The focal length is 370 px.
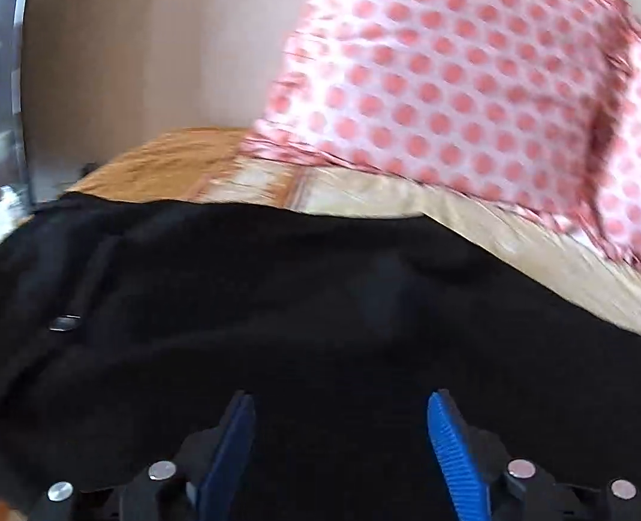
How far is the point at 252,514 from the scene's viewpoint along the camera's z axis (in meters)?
0.110

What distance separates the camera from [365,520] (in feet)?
0.375

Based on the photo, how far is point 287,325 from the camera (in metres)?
0.188

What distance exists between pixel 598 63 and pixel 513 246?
1.124 ft

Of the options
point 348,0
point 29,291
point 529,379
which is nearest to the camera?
point 29,291

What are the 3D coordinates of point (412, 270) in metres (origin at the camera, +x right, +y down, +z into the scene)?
(0.062, 0.006, 0.242)

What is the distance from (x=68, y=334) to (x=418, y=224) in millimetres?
254

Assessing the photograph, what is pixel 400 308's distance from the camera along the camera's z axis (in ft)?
0.679

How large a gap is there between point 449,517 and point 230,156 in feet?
1.395

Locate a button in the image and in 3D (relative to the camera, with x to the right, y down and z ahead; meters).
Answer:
(66, 324), at (-0.128, 0.027, 0.151)

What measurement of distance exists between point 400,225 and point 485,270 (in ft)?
0.247

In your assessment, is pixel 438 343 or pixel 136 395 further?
pixel 438 343

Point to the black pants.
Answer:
(237, 336)

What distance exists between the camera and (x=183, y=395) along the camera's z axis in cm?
14.0

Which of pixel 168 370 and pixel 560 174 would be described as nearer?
pixel 168 370

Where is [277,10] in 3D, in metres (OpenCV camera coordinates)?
(-0.072, -0.390, 0.473)

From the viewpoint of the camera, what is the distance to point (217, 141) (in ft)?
1.576

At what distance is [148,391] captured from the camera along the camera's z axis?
136 millimetres

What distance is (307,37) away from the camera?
0.455 metres
